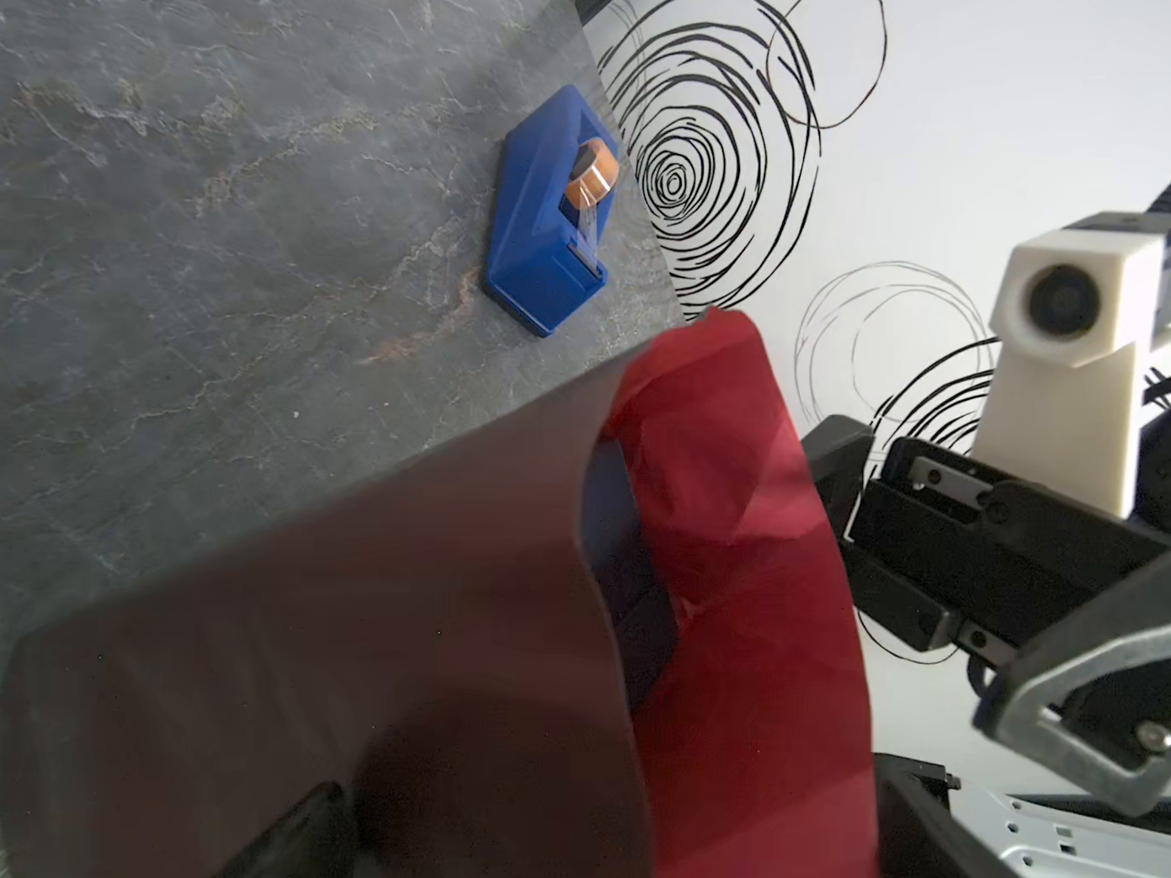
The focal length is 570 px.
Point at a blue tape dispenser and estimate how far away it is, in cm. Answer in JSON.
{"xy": [559, 168], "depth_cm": 37.4}
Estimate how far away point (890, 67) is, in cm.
55.4
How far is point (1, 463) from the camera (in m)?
0.170
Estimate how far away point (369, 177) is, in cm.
31.6
